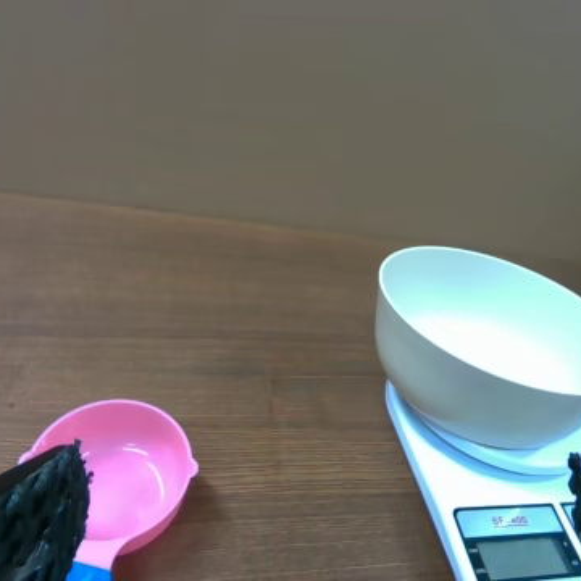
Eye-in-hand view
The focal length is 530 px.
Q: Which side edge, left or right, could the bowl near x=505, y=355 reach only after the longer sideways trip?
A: left
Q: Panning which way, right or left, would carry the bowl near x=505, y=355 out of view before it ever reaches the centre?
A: left
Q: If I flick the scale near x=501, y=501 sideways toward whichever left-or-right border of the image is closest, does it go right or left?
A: right
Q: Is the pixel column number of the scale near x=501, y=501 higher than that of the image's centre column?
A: yes
